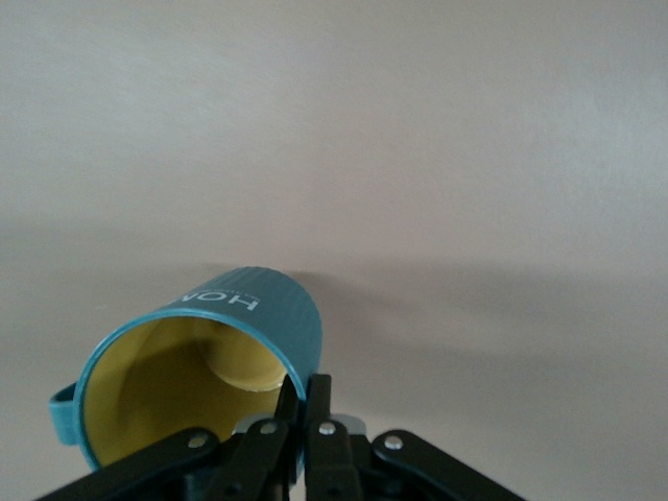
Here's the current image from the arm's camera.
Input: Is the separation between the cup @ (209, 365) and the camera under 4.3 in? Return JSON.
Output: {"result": false}
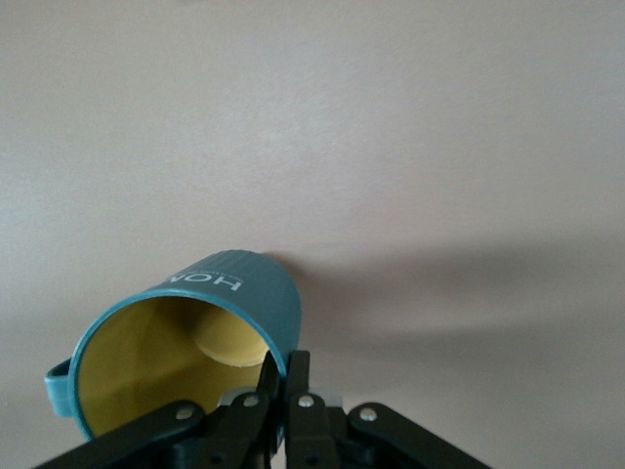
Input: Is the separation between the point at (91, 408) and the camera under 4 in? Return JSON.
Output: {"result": false}
